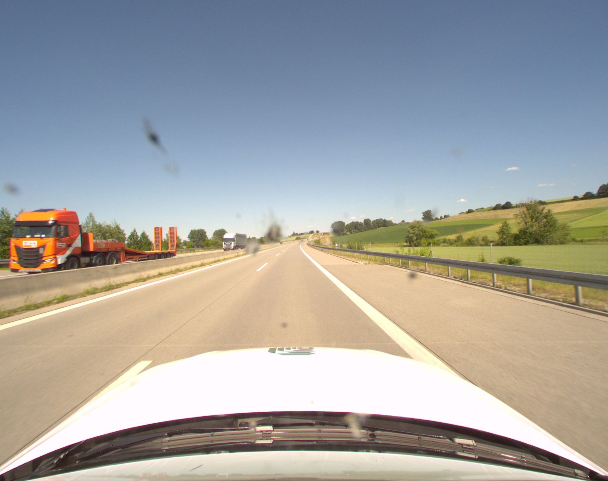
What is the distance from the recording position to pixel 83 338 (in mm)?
4397

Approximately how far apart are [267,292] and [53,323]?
201 inches

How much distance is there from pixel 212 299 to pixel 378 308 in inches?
173

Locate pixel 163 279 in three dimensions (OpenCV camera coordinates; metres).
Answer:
(-6.18, 1.70, 11.94)

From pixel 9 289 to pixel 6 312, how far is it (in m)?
0.71

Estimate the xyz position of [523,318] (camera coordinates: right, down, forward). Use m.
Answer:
(4.23, 1.49, 5.71)

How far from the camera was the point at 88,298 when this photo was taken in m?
7.88

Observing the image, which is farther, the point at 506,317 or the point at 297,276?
the point at 297,276

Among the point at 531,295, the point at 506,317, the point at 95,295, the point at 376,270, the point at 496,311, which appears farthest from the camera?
the point at 376,270

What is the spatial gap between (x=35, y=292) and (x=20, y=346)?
3.92 m

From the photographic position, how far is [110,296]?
319 inches

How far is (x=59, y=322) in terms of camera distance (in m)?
5.38

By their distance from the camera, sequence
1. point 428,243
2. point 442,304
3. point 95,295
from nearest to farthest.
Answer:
point 442,304 < point 95,295 < point 428,243

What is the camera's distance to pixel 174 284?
10.6 m

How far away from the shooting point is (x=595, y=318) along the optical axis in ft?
18.5

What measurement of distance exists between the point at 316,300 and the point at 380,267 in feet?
34.4

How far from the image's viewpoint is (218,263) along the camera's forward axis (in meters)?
21.8

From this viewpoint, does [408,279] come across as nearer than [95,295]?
No

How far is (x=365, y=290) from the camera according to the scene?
29.4ft

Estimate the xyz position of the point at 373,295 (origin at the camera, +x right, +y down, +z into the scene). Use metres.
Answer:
(1.94, 1.54, 8.11)

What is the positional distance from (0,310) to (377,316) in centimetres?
835

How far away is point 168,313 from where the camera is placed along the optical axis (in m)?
6.08

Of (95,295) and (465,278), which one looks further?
(465,278)
